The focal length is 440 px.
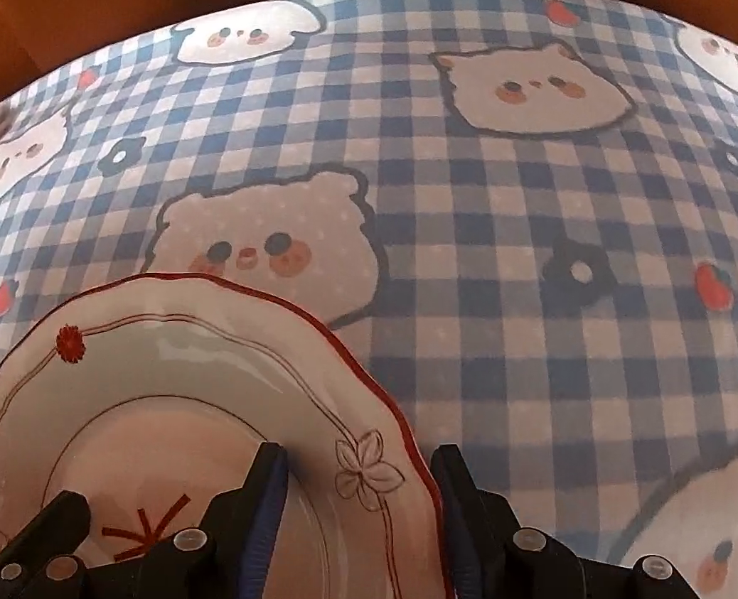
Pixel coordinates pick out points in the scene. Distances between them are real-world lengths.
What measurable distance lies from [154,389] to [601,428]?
14.9 cm

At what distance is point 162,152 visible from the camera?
200mm

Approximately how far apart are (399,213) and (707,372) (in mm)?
134

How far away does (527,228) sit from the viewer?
158 mm

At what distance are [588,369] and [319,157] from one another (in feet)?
0.448

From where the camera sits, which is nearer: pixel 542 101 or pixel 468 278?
pixel 468 278

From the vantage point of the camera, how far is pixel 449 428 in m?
0.129

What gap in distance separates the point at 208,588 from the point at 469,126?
0.636 ft

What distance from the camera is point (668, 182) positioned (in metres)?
0.164

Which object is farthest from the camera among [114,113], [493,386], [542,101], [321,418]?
[114,113]

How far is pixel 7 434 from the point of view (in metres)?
0.115

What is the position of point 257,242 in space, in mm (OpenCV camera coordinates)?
(-43, -23, 167)

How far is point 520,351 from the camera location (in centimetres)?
13.8

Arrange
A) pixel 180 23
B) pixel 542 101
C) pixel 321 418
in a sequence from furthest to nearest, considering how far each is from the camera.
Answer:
1. pixel 180 23
2. pixel 542 101
3. pixel 321 418

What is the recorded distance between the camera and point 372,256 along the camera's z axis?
159 mm

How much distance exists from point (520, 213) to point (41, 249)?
231 millimetres

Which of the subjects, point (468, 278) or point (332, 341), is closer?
point (332, 341)

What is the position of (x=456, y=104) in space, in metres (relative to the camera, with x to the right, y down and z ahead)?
(0.042, -0.094, 0.192)

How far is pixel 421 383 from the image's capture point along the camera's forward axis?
0.136 meters

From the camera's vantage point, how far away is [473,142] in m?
0.180

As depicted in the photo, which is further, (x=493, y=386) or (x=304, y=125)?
(x=304, y=125)

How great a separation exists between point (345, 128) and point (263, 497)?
160mm

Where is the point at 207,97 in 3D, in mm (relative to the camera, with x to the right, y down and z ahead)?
(-89, -116, 216)
